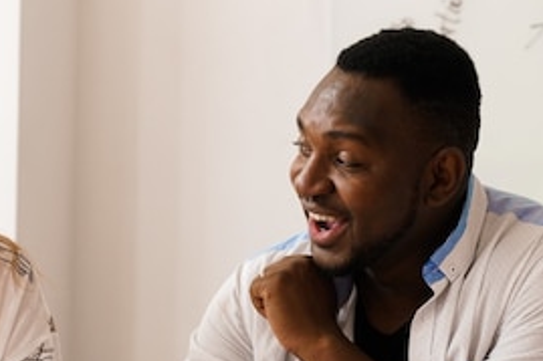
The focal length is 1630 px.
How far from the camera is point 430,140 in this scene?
2.34 m

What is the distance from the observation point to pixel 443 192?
2355mm

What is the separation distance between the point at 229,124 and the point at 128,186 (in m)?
0.28

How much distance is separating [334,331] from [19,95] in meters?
1.44

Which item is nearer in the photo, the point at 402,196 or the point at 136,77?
the point at 402,196

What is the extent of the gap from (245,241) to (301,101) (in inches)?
13.4

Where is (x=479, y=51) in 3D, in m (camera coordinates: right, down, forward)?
(0.44, -0.27, 3.50)

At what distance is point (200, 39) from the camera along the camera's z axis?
3.69 meters

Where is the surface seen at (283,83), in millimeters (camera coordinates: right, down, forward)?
(26, -214, 3628)

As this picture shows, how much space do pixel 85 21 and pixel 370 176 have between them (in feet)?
5.30

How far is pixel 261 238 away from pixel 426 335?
55.8 inches

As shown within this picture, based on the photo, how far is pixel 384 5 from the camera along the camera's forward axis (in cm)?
356

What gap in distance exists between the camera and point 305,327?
2256mm

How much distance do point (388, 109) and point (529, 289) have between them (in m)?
0.32

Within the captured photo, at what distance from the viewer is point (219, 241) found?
12.1ft

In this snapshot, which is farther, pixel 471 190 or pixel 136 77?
pixel 136 77

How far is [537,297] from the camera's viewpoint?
2.23 m

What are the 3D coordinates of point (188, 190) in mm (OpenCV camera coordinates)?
(-188, 23, 3702)

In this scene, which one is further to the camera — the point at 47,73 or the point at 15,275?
the point at 47,73

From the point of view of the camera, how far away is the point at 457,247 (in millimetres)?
2291

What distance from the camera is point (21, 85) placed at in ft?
11.5
